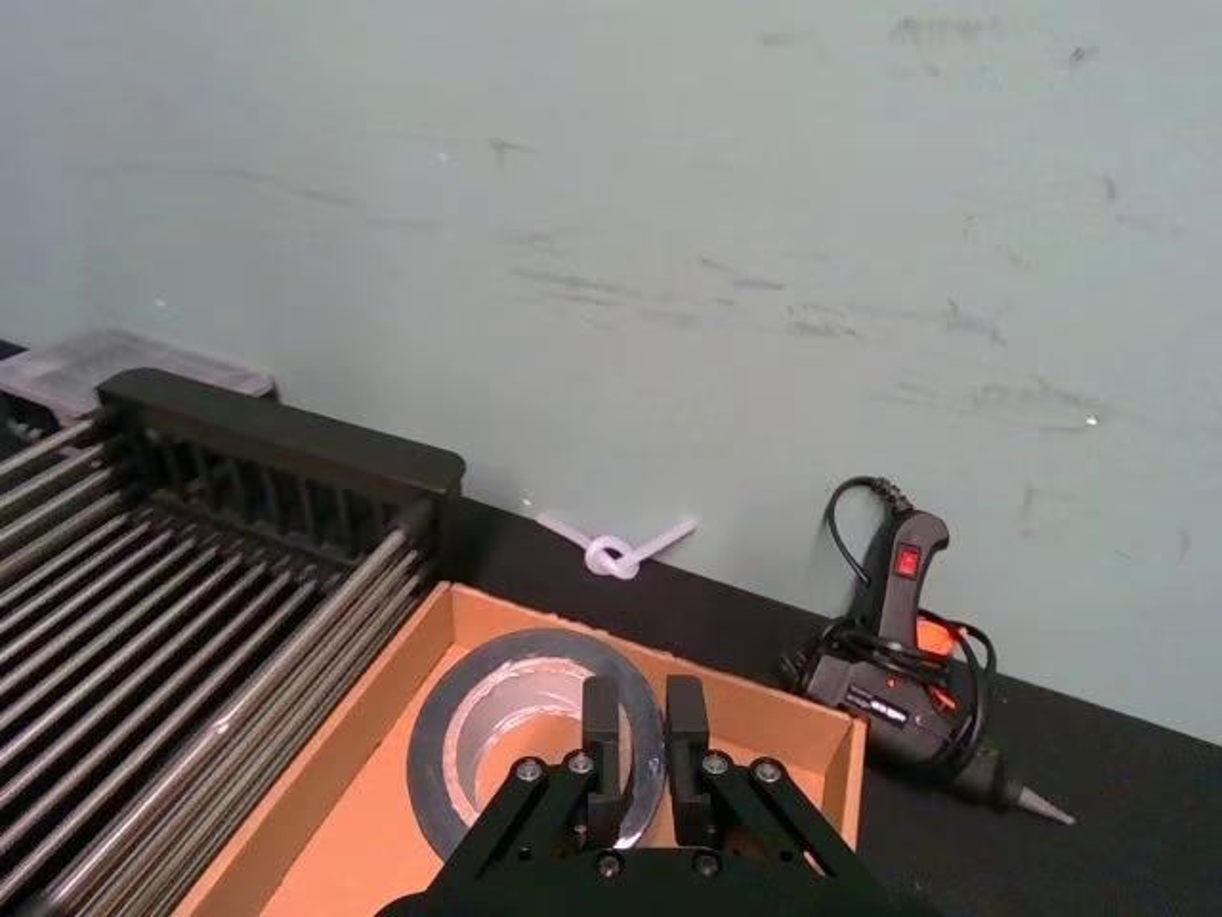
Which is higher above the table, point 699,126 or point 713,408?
It's point 699,126.

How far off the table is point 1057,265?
Its height is 211 mm.

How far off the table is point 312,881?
It's 0 mm up.

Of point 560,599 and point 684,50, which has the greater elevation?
It's point 684,50.

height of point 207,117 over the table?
It's 209 mm up.

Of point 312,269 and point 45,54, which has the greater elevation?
Point 45,54 is higher.

